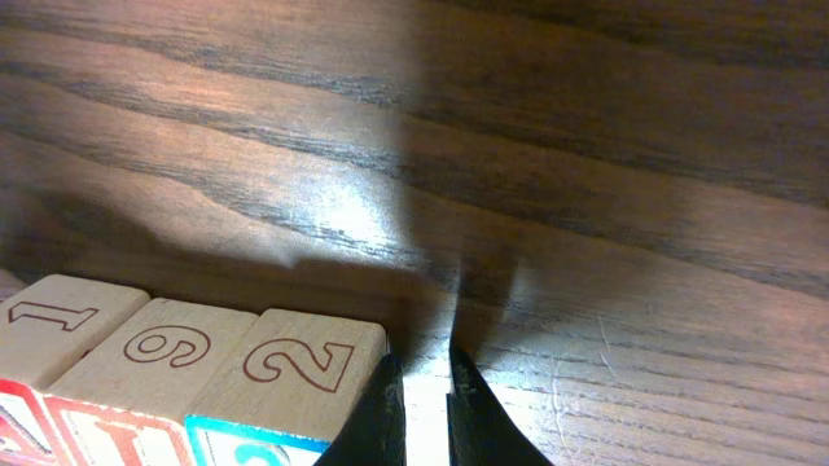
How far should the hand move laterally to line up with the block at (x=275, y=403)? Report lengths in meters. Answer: Left by 0.024 meters
